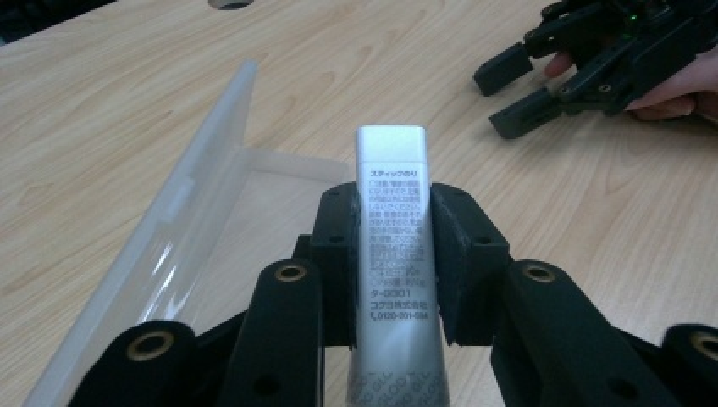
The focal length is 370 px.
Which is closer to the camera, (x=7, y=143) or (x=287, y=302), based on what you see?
(x=287, y=302)

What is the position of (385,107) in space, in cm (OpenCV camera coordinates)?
(2.0, -7.5, 28.5)

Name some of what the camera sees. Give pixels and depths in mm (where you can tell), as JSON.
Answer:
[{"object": "clear plastic case", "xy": [182, 226]}, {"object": "silver glue stick", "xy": [390, 170], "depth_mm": 101}]

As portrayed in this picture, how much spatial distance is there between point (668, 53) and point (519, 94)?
0.343 ft

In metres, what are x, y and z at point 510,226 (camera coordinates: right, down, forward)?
(0.093, 0.014, 0.225)

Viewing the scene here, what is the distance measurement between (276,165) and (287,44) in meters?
0.149

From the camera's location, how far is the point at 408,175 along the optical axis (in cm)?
10.0

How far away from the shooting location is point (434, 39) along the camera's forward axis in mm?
337

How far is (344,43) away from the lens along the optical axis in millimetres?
334

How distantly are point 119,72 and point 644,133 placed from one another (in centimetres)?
42.2

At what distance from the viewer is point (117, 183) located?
243 mm

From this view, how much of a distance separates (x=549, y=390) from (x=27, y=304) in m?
0.253

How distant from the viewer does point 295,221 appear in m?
0.226

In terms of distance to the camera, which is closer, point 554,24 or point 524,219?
point 524,219

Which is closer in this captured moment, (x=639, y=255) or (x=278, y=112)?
(x=639, y=255)

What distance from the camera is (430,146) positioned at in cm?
26.2

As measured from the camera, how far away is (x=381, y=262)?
0.091 m

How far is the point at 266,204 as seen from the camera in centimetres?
23.3
